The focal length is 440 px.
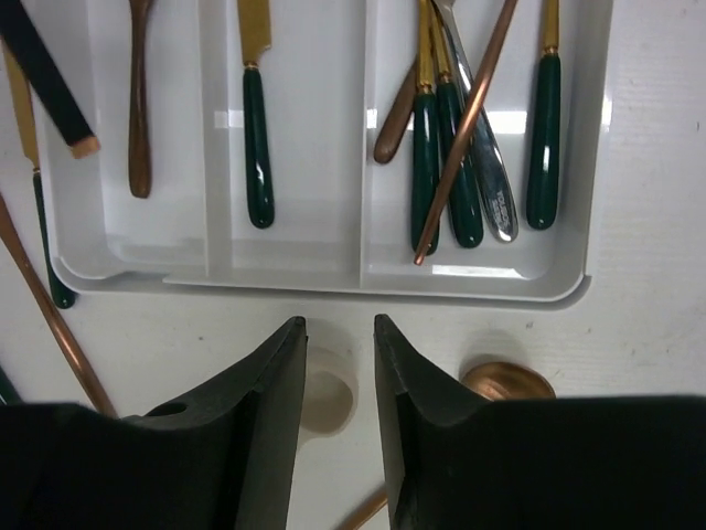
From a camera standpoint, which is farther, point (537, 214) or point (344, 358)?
point (344, 358)

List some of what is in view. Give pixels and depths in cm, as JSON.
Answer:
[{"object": "cream spoon", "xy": [328, 389], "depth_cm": 25.6}]

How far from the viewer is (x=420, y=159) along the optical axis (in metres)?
0.219

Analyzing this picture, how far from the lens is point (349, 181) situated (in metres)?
0.237

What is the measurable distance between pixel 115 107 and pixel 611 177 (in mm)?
273

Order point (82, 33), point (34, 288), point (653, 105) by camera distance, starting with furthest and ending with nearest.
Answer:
point (34, 288) > point (82, 33) > point (653, 105)

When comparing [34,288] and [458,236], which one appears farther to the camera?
[34,288]

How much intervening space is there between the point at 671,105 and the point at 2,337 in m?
0.420

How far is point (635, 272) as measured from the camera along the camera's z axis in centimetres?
23.3

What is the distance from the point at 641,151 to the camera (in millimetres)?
221

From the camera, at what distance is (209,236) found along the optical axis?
0.232 metres

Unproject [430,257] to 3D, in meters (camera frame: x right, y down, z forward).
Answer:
(0.041, -0.006, 0.239)

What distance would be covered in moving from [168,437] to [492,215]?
8.15 inches

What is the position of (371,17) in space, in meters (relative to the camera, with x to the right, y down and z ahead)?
(0.008, -0.126, 0.218)

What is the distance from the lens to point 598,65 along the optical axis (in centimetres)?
18.9

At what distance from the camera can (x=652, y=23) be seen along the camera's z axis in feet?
0.687

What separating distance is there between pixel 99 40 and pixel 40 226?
0.375ft

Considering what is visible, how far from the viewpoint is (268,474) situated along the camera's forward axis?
8.4 centimetres
